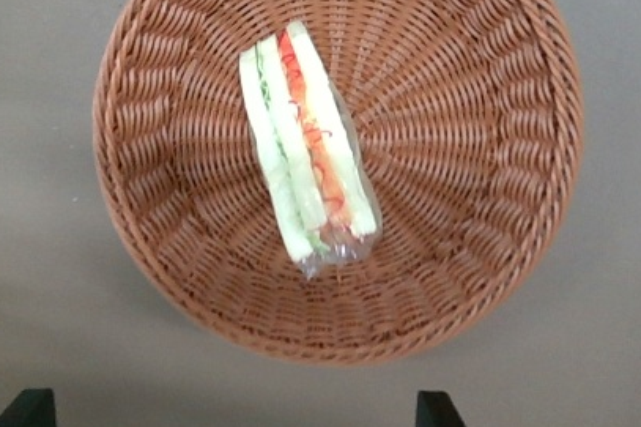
Getting the fingertips onto the round reddish-brown wicker basket @ (471, 54) requires moving 13 centimeters right, 11 centimeters up and 24 centimeters forward.
Centering the claw on the sandwich @ (306, 169) means moving it 2 centimeters right and 4 centimeters up.
The remaining forward travel before the fingers are even with the sandwich @ (306, 169) is 16 centimeters.
